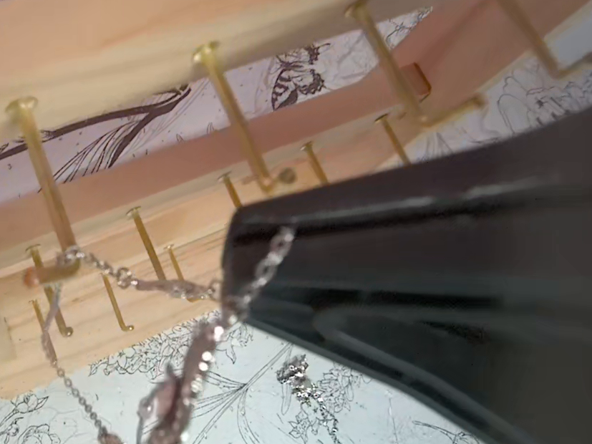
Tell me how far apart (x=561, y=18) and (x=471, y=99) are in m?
0.041

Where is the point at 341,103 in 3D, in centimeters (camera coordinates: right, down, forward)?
(1.5, -4.5, 21.9)

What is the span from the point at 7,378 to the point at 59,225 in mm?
243

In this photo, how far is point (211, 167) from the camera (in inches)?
7.21

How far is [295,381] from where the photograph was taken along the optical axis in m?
0.368

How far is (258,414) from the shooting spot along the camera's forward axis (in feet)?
1.144

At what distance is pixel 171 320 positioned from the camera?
1.073ft

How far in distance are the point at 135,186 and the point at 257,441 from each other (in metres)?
0.237

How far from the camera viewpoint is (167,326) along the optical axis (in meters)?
0.327

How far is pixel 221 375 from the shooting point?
343 millimetres

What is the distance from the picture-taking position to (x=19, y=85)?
0.242ft

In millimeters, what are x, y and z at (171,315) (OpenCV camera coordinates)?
(-85, 61, 326)

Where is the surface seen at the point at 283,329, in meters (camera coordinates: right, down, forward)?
(-0.002, 0.014, 0.072)

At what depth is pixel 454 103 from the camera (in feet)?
0.772

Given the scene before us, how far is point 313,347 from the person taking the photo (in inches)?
2.96
